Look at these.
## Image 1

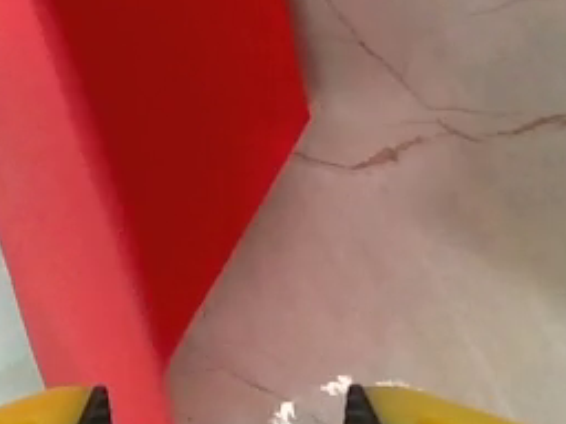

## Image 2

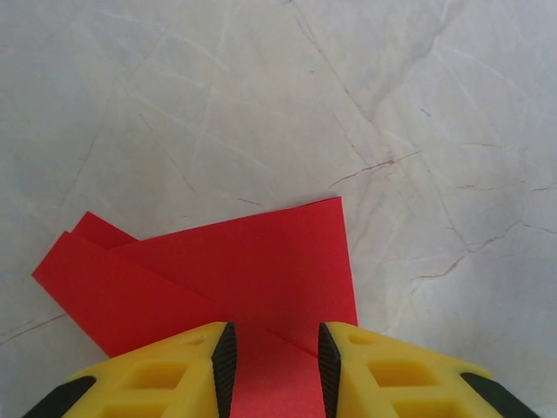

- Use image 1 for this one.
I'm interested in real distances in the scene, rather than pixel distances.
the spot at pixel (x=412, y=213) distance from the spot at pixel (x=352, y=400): 3.1 centimeters
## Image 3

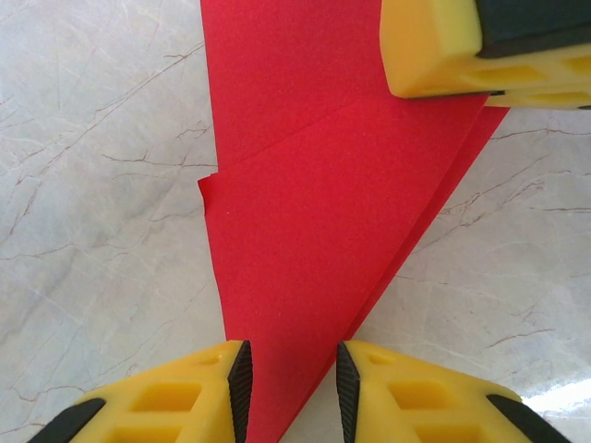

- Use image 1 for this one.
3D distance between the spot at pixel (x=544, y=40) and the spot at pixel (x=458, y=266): 3.4 centimeters
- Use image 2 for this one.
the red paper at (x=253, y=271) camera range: 9.5 centimeters
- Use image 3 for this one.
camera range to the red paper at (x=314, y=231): 11.0 centimeters
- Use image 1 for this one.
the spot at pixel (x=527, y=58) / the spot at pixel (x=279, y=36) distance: 3.1 centimeters
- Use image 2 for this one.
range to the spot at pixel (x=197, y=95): 8.5 centimeters
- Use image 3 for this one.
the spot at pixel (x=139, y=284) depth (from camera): 12.1 centimeters
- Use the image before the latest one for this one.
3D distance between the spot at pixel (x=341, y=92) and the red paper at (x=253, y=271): 5.9 centimeters
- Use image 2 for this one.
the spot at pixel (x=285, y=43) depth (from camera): 9.4 centimeters
